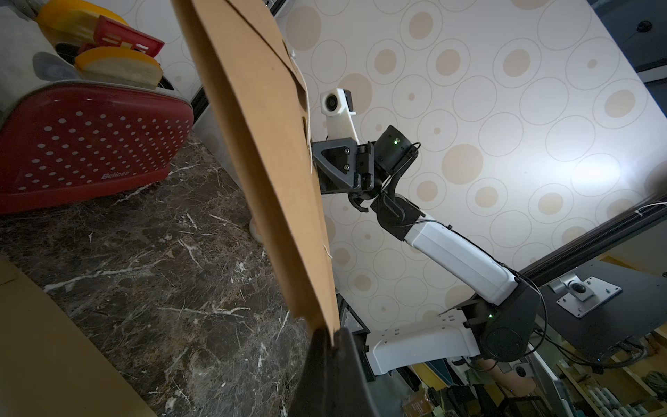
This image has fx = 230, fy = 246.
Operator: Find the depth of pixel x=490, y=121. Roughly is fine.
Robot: 24 in
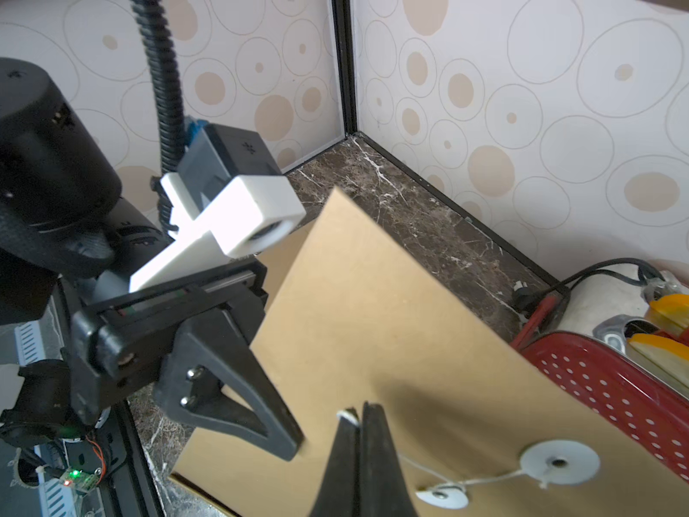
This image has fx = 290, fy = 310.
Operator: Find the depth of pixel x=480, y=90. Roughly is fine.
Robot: 20 in
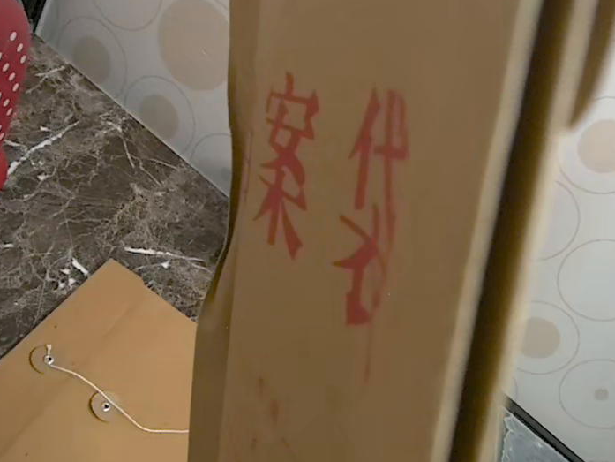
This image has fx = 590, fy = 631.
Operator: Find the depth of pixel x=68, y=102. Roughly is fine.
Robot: 27 in
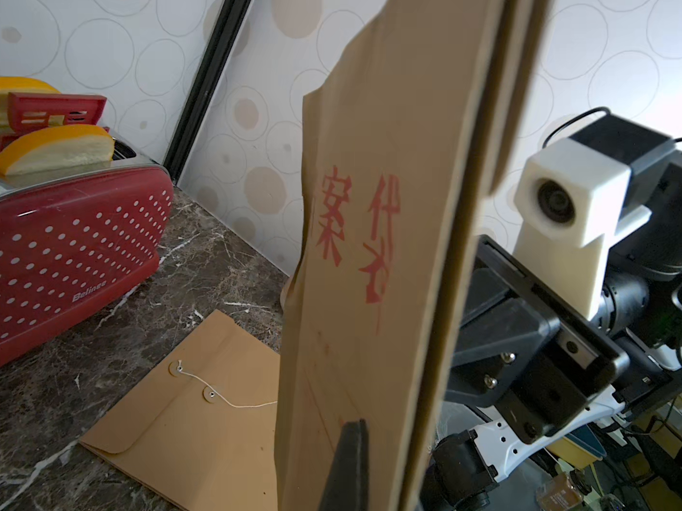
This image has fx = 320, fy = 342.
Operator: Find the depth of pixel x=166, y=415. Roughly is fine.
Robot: 16 in
